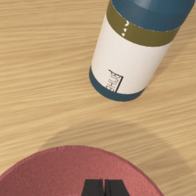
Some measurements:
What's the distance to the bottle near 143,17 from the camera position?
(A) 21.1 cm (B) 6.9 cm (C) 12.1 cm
A
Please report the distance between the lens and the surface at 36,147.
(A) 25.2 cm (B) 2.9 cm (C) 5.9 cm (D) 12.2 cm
A
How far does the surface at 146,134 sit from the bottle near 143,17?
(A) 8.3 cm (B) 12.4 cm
B
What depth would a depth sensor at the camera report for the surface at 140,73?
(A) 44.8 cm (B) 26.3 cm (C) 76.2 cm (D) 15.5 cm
B
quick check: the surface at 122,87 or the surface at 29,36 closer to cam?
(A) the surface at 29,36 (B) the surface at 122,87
B
